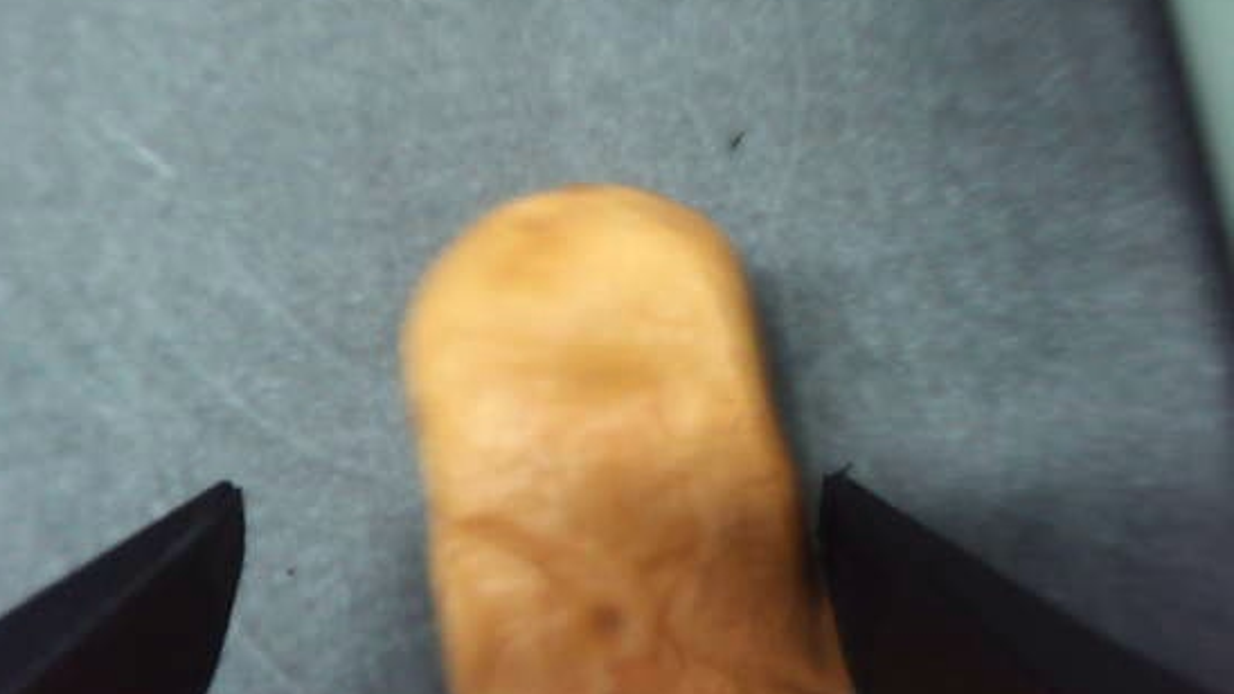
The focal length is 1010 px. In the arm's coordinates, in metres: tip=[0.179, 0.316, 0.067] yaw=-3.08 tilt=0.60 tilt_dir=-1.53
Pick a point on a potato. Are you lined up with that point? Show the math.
Potato: at (640, 650)
Where the gripper would land if lowered straight down: (539, 512)
Error right in the image ≈ 0.012 m
Error up in the image ≈ -0.016 m
Image right, in the arm's axes = (cos(yaw), sin(yaw)) = (cos(-3.08), sin(-3.08)) = (-0.998, -0.062)
Image up, in the arm's axes = (-sin(yaw), cos(yaw)) = (0.062, -0.998)
Move = error right × image right + error up × image up = 0.012 × (-0.998, -0.062) + (-0.016) × (0.062, -0.998) = (-0.013, 0.015) m
New position = tip + move = (0.179, 0.316) + (-0.013, 0.015) = (0.166, 0.331) m
Length of the move = √((-0.013)² + 0.015²) = 0.01985 m
Lined up (within 0.02 m)? 0.01985 < 0.02, so yes
